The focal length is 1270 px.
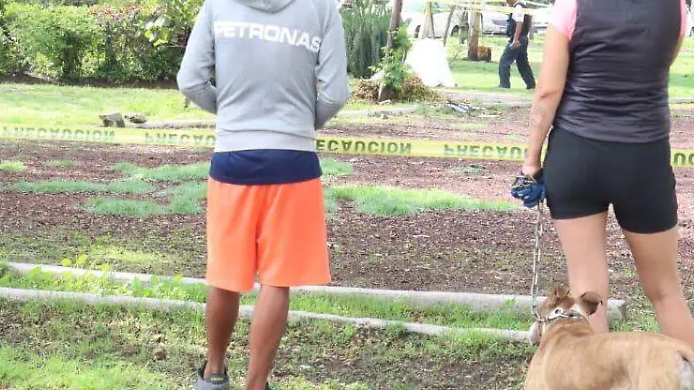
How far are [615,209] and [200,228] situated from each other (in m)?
4.98

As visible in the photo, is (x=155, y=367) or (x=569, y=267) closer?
(x=569, y=267)

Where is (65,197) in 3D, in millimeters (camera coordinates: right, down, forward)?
(-2188, 16, 10119)

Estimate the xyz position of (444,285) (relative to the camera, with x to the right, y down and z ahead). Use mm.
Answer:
(542, 503, 7082)

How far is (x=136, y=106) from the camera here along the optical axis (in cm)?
1842

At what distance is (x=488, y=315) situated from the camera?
20.6 ft

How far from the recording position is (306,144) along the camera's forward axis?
4.67 m

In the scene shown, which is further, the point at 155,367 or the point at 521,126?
the point at 521,126

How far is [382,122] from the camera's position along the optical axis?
56.0ft

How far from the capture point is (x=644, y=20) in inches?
158

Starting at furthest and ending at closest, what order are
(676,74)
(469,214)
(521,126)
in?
(676,74), (521,126), (469,214)

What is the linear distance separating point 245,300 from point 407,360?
1.30 meters

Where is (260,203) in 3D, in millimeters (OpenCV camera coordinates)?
(-311, 30, 4637)

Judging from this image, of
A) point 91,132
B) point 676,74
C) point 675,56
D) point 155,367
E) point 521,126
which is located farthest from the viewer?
point 676,74

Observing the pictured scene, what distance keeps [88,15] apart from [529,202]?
19.6 meters

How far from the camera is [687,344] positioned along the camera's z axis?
4.01 m

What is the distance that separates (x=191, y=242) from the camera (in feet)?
27.3

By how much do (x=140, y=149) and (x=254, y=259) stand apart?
944 centimetres

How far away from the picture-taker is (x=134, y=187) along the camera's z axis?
10.6 m

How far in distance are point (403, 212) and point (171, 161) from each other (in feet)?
13.0

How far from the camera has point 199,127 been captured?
15700 mm

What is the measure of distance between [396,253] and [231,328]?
3208 mm

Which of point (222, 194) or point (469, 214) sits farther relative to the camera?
point (469, 214)
